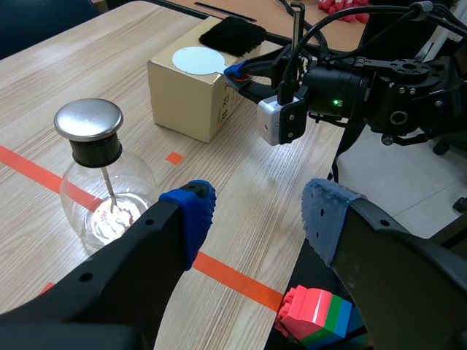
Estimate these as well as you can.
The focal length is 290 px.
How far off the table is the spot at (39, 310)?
23.8 cm
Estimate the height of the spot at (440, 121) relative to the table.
16.0 cm
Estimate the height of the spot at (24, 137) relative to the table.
0.0 cm
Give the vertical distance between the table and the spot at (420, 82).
18.2 cm
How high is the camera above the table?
31.0 cm
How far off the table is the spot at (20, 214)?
0.0 cm
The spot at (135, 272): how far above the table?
22.2 cm
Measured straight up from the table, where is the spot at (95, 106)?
15.3 cm
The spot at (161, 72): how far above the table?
9.4 cm
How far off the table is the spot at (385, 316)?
21.6 cm
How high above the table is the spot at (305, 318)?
4.2 cm
